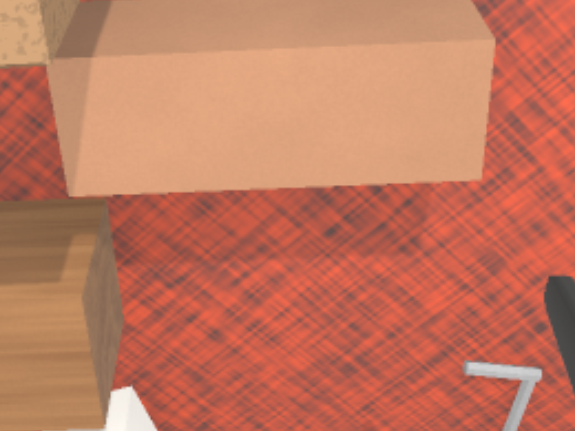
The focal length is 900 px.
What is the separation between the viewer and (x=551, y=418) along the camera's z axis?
26.1cm

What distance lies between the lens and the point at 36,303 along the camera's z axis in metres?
0.183

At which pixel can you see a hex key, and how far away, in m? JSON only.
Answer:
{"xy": [514, 416], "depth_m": 0.256}

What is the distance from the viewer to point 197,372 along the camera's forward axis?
0.808 ft

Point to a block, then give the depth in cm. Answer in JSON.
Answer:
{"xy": [273, 91], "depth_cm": 16.7}

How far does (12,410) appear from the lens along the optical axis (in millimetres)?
199

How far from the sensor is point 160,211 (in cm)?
21.6

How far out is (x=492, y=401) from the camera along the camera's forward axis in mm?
256

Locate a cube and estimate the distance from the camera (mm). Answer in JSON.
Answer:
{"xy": [25, 317], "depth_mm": 185}

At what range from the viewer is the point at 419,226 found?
0.222 m
